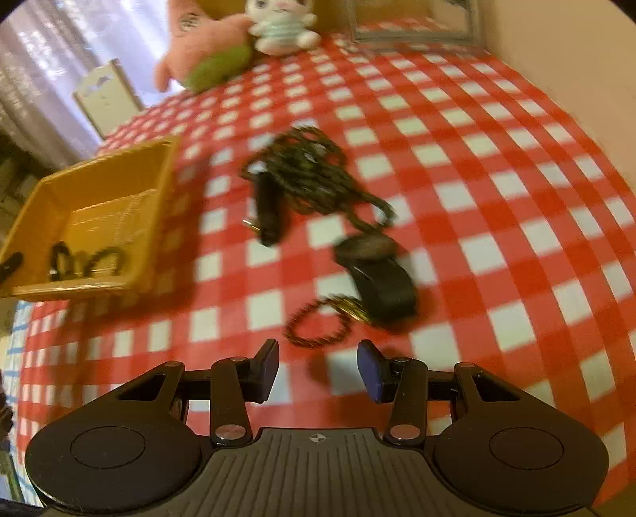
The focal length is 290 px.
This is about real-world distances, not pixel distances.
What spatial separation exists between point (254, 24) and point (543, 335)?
64.9 cm

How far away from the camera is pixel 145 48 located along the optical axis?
0.963 metres

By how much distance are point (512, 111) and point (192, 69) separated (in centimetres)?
53.3

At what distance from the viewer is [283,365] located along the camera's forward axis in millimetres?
192

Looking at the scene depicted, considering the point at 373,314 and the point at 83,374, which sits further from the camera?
the point at 83,374

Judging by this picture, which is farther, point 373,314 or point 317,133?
point 317,133

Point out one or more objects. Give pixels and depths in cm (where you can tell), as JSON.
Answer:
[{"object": "black clip", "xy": [268, 214], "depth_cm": 24.2}, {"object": "tray", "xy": [35, 222]}, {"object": "small brown bead bracelet", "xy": [318, 327]}, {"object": "dark bead necklace", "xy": [313, 167]}, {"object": "black watch", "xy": [378, 278], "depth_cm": 17.3}, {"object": "black bead bracelet", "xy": [105, 261]}]

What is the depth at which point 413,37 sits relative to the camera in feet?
1.075

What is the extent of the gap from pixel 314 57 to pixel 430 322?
19.58 inches

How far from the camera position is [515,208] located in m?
0.193

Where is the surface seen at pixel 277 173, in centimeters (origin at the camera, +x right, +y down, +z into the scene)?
(-3.6, -9.2, 25.6)

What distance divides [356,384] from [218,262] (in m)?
0.158

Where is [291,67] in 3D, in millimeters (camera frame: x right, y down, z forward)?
(-47, -363, 428)

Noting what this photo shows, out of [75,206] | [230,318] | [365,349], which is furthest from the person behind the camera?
[75,206]

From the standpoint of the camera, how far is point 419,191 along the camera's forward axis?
0.226 meters

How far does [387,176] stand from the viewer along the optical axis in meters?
0.243

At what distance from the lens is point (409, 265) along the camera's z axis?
19.9cm

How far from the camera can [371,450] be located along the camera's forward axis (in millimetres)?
52
